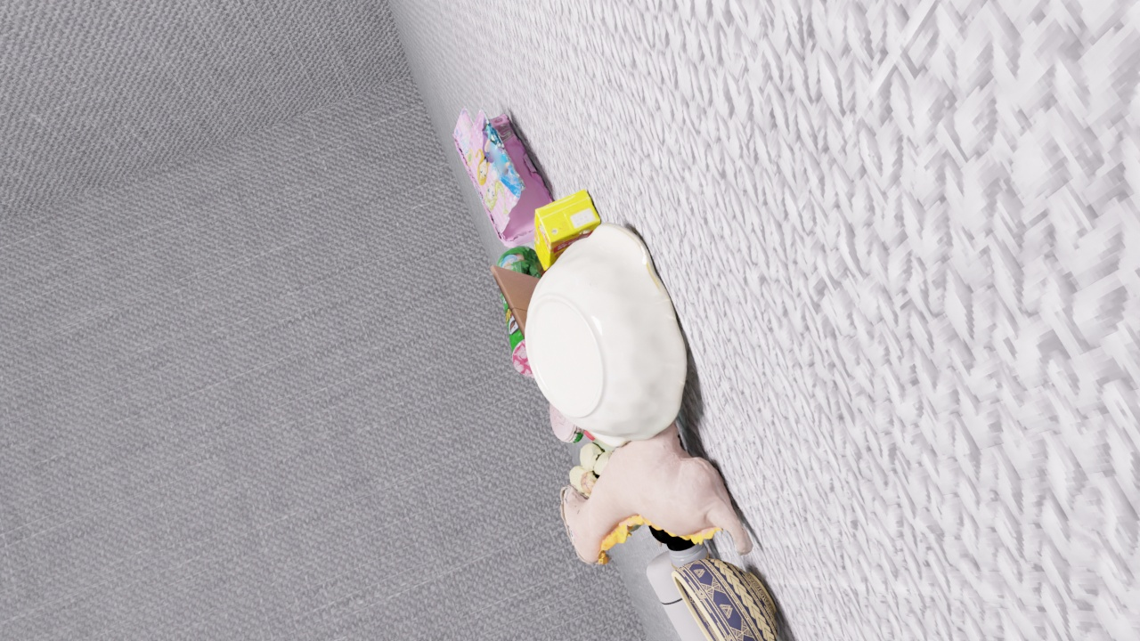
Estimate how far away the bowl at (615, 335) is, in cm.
71.9
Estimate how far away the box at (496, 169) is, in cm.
107.1
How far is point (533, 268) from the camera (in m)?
1.089
